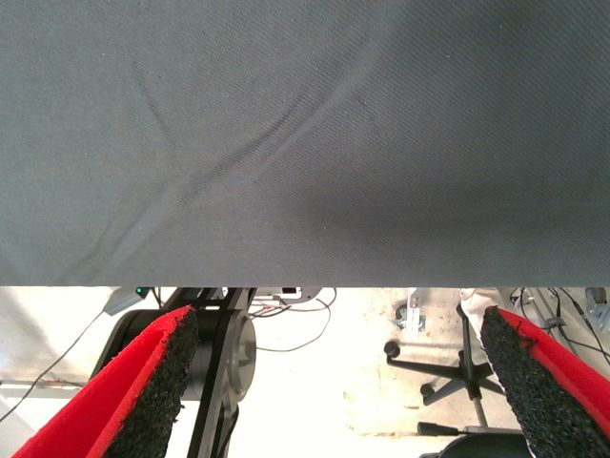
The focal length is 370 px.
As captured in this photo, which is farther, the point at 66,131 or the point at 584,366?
the point at 66,131

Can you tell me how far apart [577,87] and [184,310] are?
0.139 meters

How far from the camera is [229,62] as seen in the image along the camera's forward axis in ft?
0.394

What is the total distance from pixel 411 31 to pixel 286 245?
0.096 m

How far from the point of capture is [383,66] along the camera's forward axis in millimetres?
118

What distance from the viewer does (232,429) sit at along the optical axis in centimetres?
44.6

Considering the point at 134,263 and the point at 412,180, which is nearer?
the point at 412,180

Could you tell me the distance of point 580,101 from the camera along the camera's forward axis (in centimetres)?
12.1

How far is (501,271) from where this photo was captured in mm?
168

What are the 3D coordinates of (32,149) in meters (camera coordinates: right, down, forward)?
(-0.110, -0.035, 0.144)

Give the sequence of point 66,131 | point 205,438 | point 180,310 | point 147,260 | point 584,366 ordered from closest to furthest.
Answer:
point 584,366, point 180,310, point 66,131, point 147,260, point 205,438

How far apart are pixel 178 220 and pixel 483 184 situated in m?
0.127

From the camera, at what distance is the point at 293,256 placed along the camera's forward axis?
0.556ft

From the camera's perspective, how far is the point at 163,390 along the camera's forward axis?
0.077m

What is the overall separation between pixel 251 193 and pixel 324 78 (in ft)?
0.176

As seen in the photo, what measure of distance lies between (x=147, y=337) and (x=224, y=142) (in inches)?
3.16

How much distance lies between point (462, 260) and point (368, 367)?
1640 mm

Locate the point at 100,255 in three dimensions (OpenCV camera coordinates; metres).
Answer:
(-0.101, 0.009, 0.177)

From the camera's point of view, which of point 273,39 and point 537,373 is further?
point 273,39

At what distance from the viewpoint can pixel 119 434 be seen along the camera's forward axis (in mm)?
61

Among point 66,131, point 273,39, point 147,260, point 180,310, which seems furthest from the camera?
point 147,260

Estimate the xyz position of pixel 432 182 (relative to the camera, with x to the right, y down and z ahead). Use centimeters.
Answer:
(4.8, -2.1, 14.3)

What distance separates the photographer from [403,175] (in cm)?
14.2
